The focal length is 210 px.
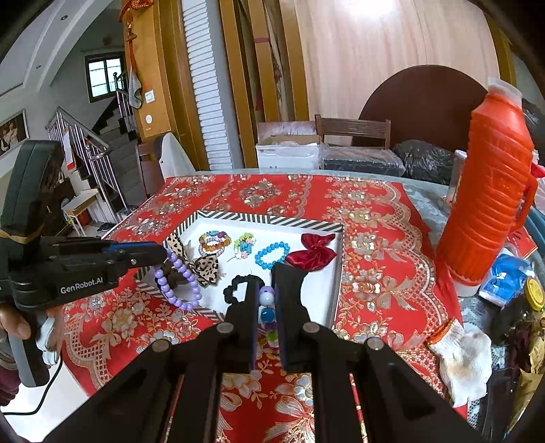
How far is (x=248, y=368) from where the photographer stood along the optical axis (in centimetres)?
6.5

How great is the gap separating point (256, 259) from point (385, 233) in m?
0.27

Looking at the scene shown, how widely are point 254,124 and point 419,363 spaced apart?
1314 mm

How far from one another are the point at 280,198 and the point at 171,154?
3.167 feet

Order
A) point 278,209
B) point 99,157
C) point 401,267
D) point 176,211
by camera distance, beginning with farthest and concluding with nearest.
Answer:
point 99,157 → point 176,211 → point 278,209 → point 401,267

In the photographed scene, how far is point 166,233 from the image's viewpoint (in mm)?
484

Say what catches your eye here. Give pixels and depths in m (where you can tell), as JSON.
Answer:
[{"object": "purple bead bracelet", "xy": [177, 283]}, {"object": "tall orange thermos", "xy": [491, 191]}, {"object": "black scrunchie", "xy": [238, 290], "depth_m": 0.317}]

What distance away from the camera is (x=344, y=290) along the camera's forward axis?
29.4 centimetres

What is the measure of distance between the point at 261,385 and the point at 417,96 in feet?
4.45

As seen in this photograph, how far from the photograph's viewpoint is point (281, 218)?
0.41 m

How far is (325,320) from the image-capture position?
0.840 feet

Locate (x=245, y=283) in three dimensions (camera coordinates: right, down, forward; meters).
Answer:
(-0.029, 0.080, 0.323)

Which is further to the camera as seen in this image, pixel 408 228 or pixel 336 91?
pixel 336 91

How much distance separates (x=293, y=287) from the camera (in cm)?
27.2

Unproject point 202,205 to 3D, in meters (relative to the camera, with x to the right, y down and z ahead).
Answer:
(-0.172, -0.077, 0.576)

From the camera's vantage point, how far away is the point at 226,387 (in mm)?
196

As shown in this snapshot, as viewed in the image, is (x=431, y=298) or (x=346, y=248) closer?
(x=431, y=298)

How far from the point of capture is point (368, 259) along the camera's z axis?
33.4cm
